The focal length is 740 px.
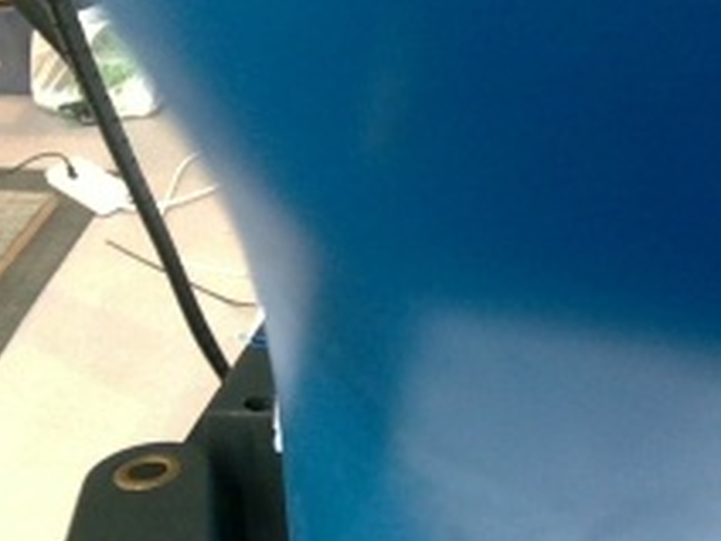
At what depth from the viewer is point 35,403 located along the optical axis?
1.262 meters

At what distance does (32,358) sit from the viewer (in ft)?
4.412

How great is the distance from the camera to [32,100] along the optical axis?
6.997ft

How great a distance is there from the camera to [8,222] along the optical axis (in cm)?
164.9

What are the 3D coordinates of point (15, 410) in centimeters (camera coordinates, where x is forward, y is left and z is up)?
(125.2, 55.2, -22.7)

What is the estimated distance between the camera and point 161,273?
1.513 m

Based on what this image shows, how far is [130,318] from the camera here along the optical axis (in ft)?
4.640

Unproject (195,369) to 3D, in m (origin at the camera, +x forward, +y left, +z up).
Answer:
(1.297, 0.277, -0.170)

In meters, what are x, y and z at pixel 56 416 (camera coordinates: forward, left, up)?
(1.232, 0.481, -0.236)

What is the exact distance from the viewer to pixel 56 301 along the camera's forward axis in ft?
4.801

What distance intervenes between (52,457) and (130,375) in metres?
0.183

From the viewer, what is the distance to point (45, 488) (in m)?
1.127

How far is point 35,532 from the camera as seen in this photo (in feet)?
3.502

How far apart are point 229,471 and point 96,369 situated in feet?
4.285

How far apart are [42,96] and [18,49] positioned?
162 millimetres
